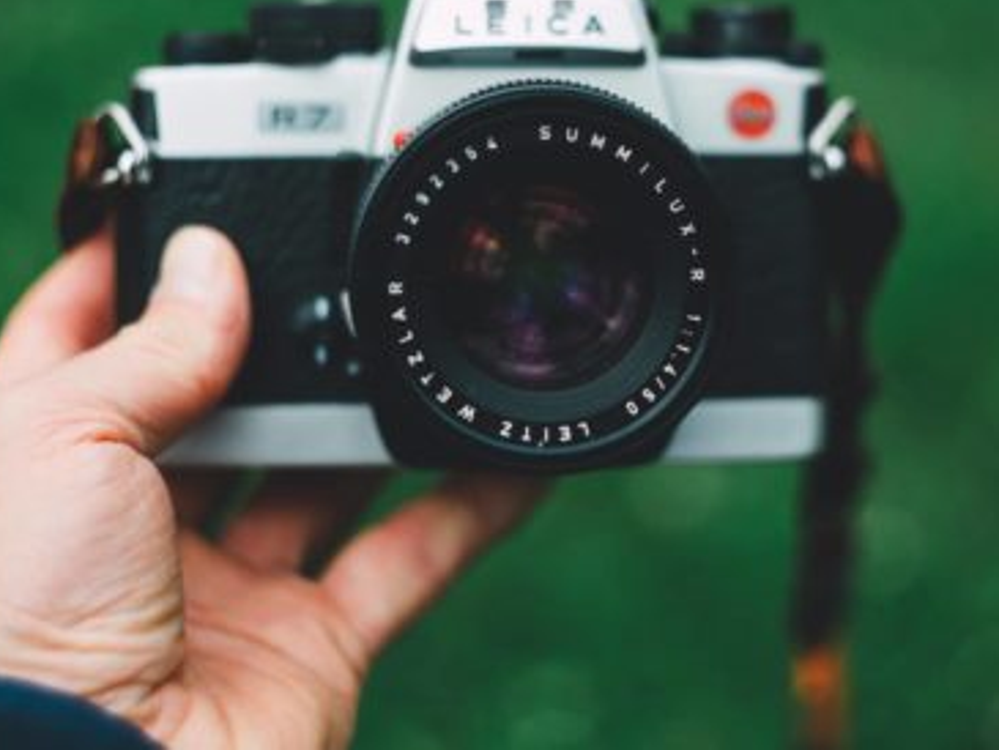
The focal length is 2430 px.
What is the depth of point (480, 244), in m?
0.462
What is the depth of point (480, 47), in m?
0.451
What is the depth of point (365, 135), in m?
0.465
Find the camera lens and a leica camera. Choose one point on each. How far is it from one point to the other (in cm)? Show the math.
Camera lens: at (537, 280), depth ≈ 46.9 cm
Leica camera: at (499, 228), depth ≈ 46.2 cm
Offset across the image ≈ 1.2 cm
Depth offset = 46.9 - 46.2 = 0.7 cm
Total distance = √(offset across the image² + depth offset²) = √(1.2² + 0.7²) = 1.4 cm
